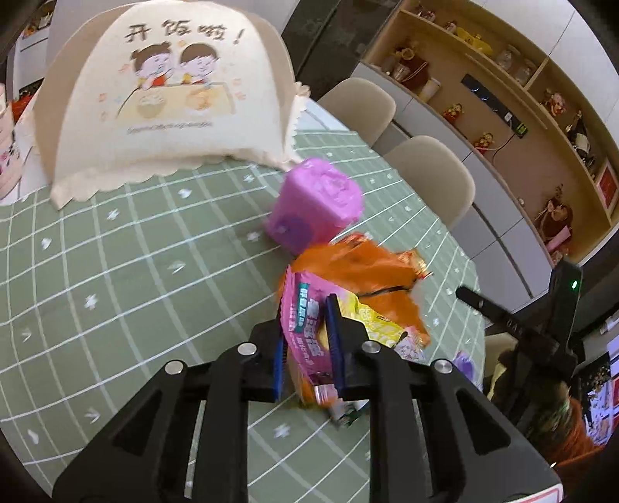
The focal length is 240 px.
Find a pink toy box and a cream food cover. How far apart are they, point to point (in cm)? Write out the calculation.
Pink toy box: pixel (315, 205), depth ≈ 22.3 cm
Cream food cover: pixel (163, 97), depth ≈ 21.6 cm
Offset across the image ≈ 24.4 cm
Depth offset = 22.3 − 21.6 = 0.7 cm
Straight-line distance = √(offset across the image² + depth offset²) = √(24.4² + 0.7²) = 24.4 cm
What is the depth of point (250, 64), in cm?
26.3
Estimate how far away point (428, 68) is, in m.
1.031
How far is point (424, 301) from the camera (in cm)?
35.4
